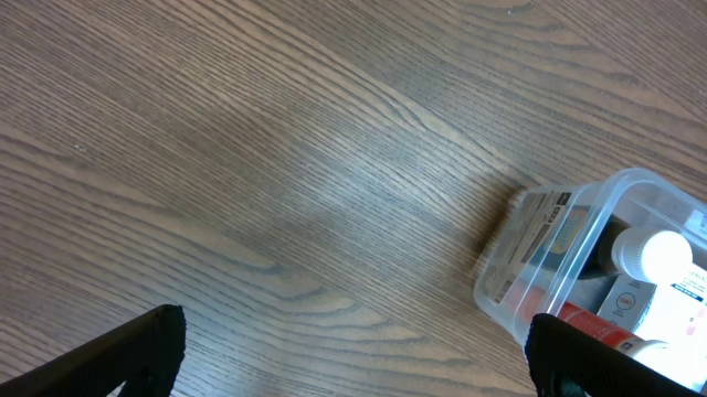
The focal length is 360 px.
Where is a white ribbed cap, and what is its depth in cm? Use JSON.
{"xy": [652, 253], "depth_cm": 18.6}
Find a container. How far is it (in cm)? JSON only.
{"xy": [534, 259], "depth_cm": 23.0}
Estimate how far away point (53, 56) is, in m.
0.243
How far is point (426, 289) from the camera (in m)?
0.291
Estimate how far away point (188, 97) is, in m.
0.257
